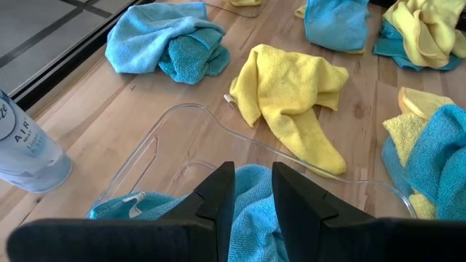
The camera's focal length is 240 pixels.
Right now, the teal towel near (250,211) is 137 millimeters from the gripper tips.
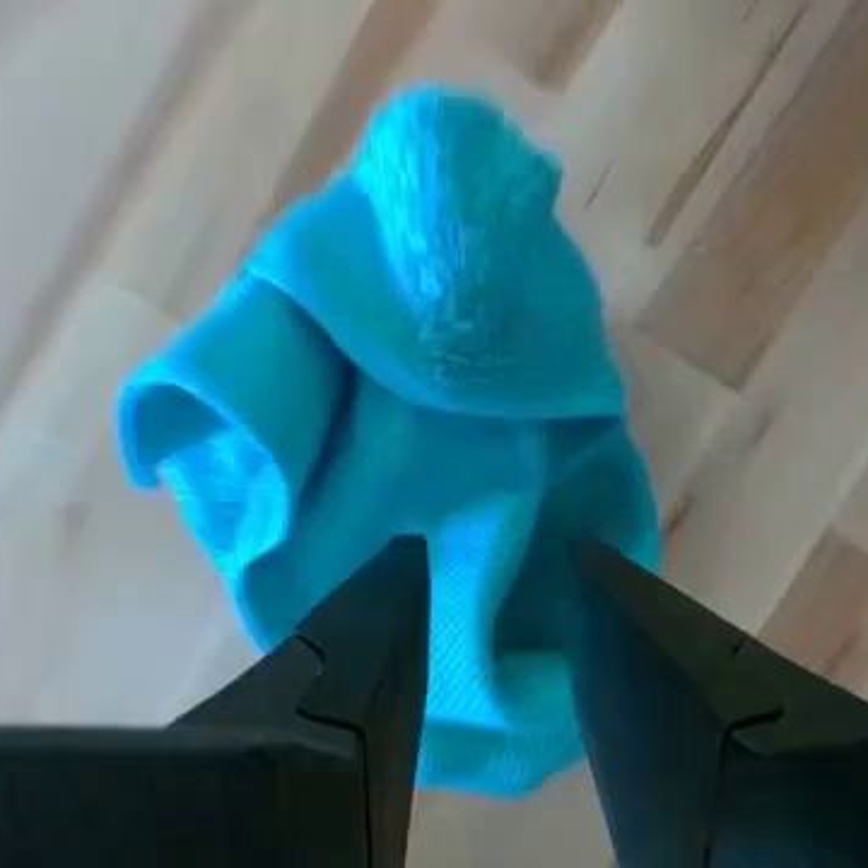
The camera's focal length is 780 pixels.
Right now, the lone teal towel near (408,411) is 62 millimeters from the gripper tips.
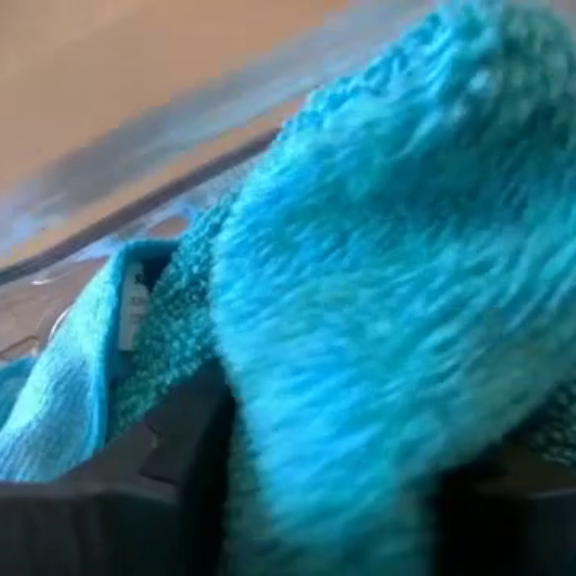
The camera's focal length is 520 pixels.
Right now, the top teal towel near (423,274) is 47 millimeters from the gripper tips.
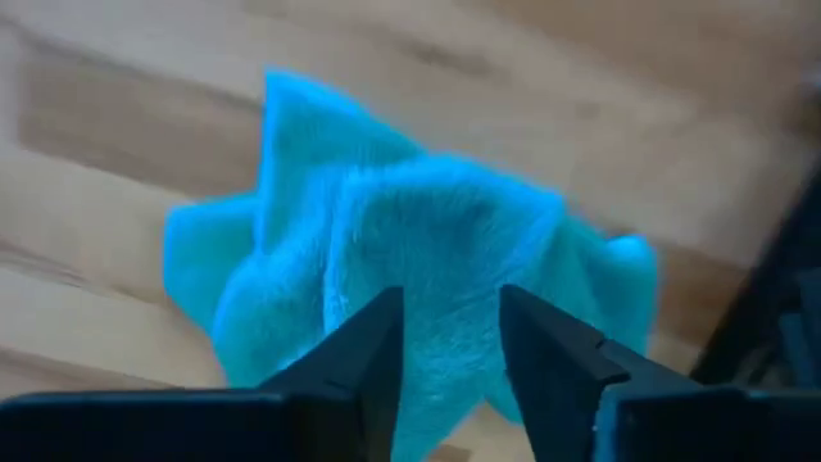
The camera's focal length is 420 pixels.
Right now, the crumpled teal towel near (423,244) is 25 millimeters from the gripper tips.
